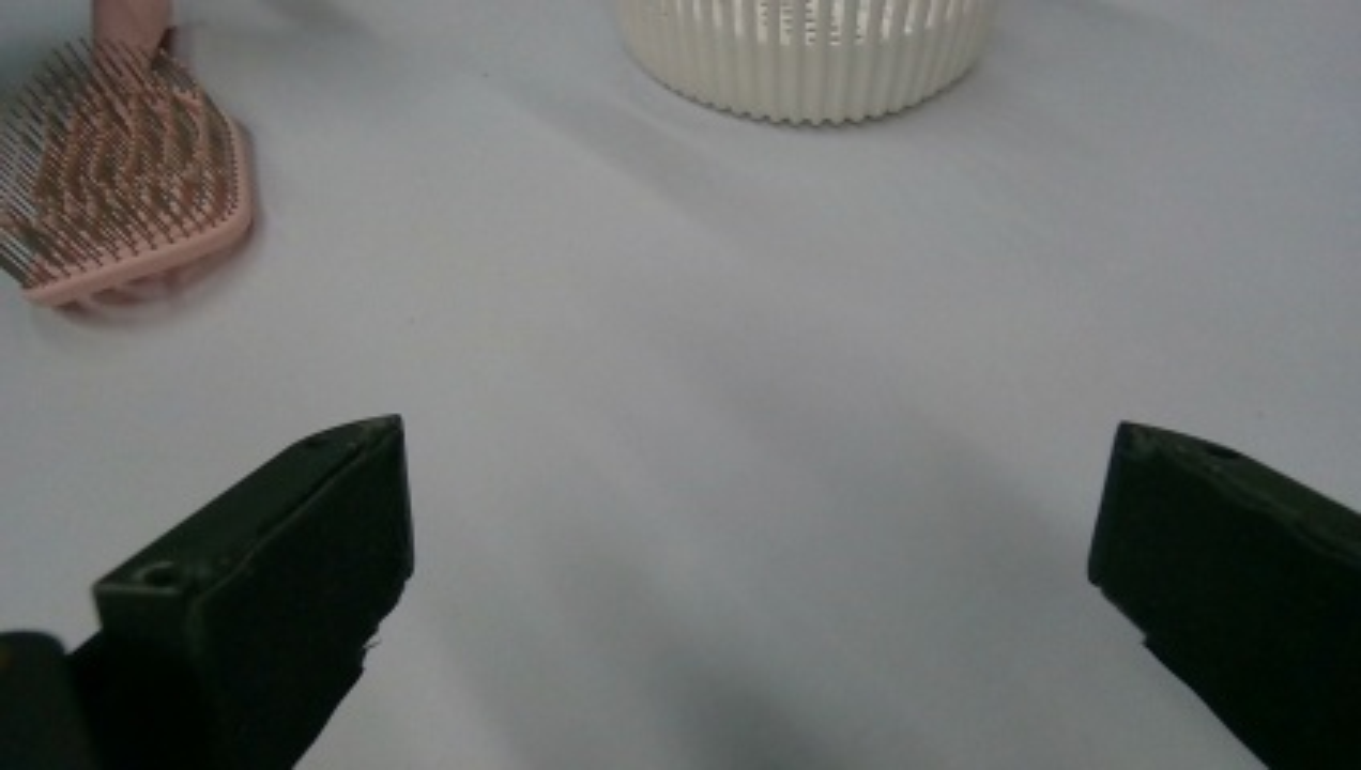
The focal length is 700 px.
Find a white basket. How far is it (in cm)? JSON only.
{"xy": [881, 52], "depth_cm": 22.4}
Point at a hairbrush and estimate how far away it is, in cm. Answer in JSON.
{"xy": [126, 184], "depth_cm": 24.8}
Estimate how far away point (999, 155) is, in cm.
22.9
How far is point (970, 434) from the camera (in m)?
0.170
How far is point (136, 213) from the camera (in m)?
0.237
